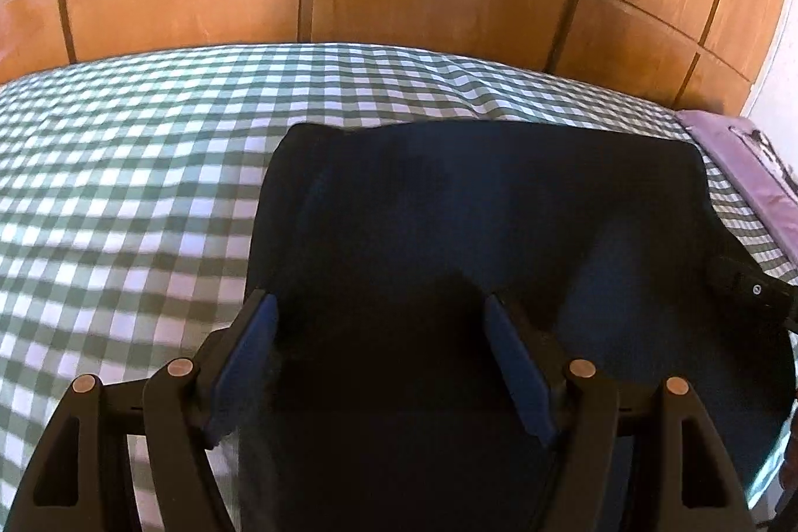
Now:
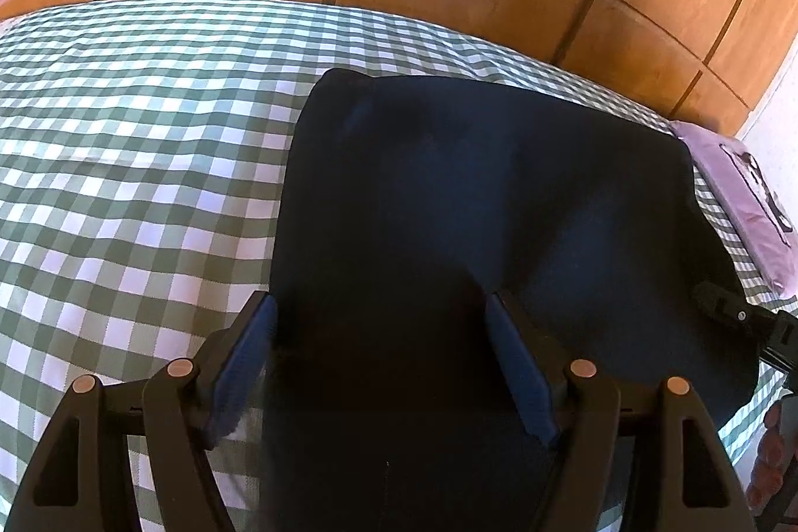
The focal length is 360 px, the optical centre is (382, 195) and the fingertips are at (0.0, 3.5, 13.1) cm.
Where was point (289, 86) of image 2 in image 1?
[259, 142]
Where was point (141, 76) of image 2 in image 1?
[111, 147]
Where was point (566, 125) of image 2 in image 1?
[563, 148]
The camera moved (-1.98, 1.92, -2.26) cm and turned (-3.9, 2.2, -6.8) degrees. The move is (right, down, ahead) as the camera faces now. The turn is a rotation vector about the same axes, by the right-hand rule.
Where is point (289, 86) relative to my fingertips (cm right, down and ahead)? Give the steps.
Match in image 1: (259, 142)
Lens distortion: small
Corrected for the turn = (259, 142) rotated by (3.9, -2.2, 6.8) degrees = (250, 100)
Shift in x = 250 - 289 = -39 px
Pixels from centre = 250 - 382 = -132 px
Depth = (focal length * move right - pixels from centre * move ahead) / shift = (360 * (-1.98) - (-132) * (-2.26)) / (-39) = (-712.8 - 298.32) / (-39) = -1011.12 / (-39) = 25.9 cm
Right of the camera ≈ -7.1 cm
Down from the camera ≈ -8.3 cm
From the fingertips = (right, down, depth) - fingertips = (-7.1, -8.3, 25.9) - (0.0, 3.5, 13.1) = (-7.1, -11.8, 12.8) cm
Between the fingers? no
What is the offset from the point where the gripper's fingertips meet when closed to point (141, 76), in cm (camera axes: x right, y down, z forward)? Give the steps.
Match in image 1: (111, 147)
Lens distortion: too large to triangulate
Estimated depth ≈ 23.9 cm
Right of the camera ≈ -20.1 cm
Down from the camera ≈ -9.9 cm
From the fingertips = (right, down, depth) - fingertips = (-20.1, -9.9, 23.9) - (0.0, 3.5, 13.1) = (-20.1, -13.4, 10.8) cm
Between the fingers? no
